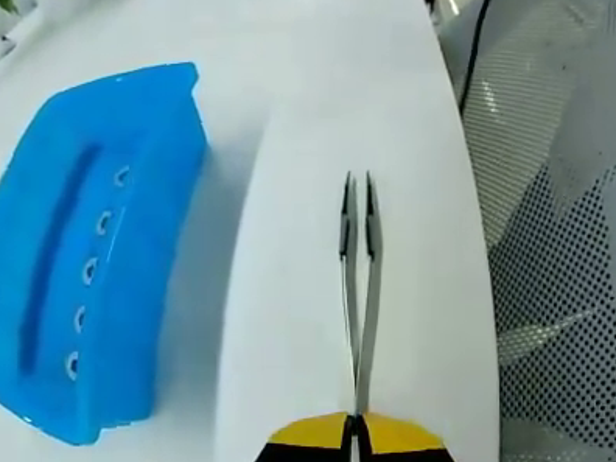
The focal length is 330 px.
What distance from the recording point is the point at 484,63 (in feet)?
0.68

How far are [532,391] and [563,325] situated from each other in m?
0.04

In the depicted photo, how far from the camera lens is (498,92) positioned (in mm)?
198

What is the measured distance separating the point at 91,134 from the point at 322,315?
0.614 ft

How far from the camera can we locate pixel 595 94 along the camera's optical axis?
0.436 feet

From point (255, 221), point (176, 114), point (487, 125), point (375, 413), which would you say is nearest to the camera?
point (375, 413)

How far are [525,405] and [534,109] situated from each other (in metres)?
0.19

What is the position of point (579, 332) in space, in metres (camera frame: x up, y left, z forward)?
(-0.048, -0.129, 0.113)

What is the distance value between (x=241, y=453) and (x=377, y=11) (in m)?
0.34

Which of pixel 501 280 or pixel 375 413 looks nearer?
pixel 375 413

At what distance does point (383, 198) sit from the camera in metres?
0.16

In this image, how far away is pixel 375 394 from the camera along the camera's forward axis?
0.12m

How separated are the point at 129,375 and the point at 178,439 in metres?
0.04

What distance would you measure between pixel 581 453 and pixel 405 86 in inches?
9.21

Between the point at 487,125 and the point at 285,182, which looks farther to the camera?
the point at 487,125

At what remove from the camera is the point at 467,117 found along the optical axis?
0.22 m

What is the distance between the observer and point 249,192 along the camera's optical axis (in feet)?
0.55

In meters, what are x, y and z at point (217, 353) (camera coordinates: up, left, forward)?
(-0.051, 0.040, 0.131)

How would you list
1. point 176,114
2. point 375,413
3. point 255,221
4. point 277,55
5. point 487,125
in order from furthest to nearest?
1. point 277,55
2. point 487,125
3. point 255,221
4. point 176,114
5. point 375,413

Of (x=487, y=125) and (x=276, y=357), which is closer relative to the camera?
(x=276, y=357)

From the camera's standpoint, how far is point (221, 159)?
0.18 m

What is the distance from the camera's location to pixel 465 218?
152mm

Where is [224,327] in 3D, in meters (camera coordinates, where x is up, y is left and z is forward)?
(-0.041, 0.037, 0.136)
